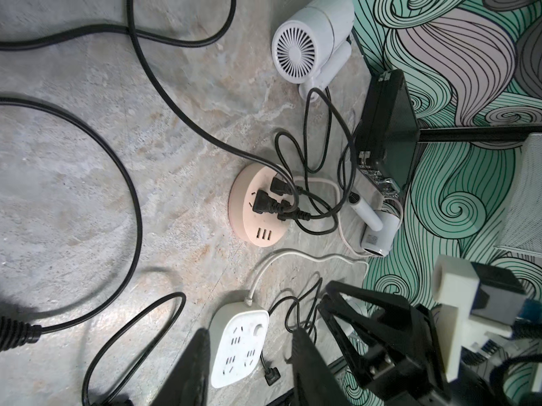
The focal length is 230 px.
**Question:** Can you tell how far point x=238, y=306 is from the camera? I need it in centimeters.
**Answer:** 31.5 centimeters

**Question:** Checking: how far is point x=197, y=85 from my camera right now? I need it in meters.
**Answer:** 0.235 meters

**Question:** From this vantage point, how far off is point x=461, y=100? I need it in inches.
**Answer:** 25.7 inches

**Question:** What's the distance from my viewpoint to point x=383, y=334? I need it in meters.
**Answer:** 0.213 meters

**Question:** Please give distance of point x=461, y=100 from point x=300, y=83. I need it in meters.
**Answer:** 0.556 meters

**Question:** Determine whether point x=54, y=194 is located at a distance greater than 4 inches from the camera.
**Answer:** Yes

